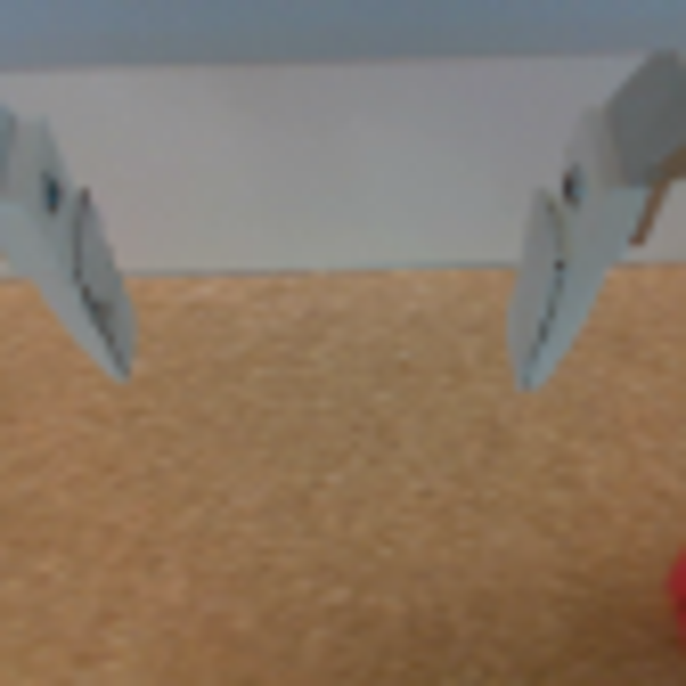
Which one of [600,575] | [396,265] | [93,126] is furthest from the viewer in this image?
[396,265]

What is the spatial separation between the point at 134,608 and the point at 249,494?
0.222ft

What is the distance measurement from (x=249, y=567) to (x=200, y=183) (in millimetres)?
212

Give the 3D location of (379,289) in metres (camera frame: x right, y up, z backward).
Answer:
(0.016, 0.030, -0.474)

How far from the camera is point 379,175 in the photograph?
469 mm

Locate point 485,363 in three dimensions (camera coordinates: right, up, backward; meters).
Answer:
(0.069, -0.010, -0.440)

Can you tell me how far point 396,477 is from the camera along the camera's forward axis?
1.285 ft

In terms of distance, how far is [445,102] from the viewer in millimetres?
454

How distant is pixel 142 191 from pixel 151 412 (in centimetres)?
12.7

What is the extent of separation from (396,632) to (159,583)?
3.88 inches

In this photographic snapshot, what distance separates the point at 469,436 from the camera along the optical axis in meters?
0.409

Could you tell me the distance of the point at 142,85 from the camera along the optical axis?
1.440 ft

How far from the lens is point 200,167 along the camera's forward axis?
1.508 feet

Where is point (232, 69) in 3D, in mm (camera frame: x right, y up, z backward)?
(-60, 140, -440)

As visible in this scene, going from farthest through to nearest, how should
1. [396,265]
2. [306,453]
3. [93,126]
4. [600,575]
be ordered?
[396,265]
[93,126]
[306,453]
[600,575]

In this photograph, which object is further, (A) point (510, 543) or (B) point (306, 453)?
(B) point (306, 453)

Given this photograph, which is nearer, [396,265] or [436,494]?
[436,494]

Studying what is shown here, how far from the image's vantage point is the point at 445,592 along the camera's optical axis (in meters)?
0.356

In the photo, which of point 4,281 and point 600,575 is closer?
point 600,575

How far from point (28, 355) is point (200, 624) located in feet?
0.564

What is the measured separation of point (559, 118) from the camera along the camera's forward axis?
46.3cm

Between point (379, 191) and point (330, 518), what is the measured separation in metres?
0.190

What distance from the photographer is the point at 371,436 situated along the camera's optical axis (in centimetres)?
40.7
